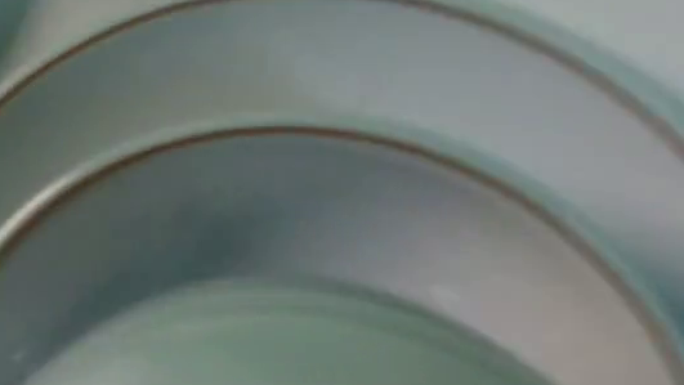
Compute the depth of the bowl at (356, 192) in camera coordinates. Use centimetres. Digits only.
23.7

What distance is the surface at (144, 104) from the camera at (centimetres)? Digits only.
23.3

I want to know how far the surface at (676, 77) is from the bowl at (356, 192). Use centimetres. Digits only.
6.6

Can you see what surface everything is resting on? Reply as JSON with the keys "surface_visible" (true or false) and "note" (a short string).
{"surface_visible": false, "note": "The view is too close and blurry to make out a supporting surface."}

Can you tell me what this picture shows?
It is a blurry close-up of what look like round, pale blue-green dishes with brown rims, one sitting inside or on top of another.

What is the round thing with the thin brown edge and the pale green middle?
It looks like a glazed dish, such as a bowl or plate.

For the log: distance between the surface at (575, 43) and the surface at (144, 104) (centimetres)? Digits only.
8.5

